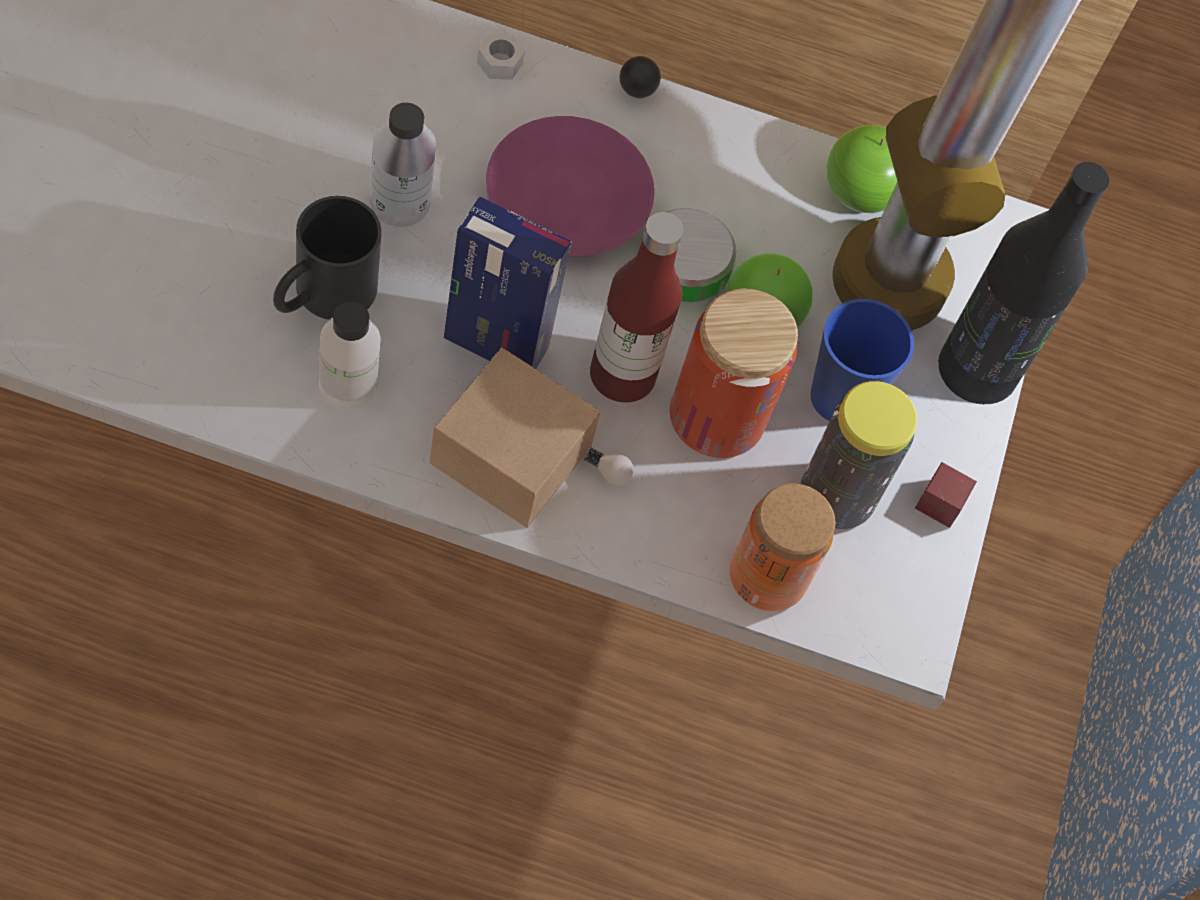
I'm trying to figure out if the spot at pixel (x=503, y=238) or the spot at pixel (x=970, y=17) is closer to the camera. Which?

The spot at pixel (x=503, y=238) is nearer the lens.

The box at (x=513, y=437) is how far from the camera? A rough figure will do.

1.7m.

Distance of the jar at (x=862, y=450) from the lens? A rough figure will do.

About 1.7m.

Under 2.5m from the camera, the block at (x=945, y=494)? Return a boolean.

true

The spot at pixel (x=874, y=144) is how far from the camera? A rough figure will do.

Its depth is about 1.9m.

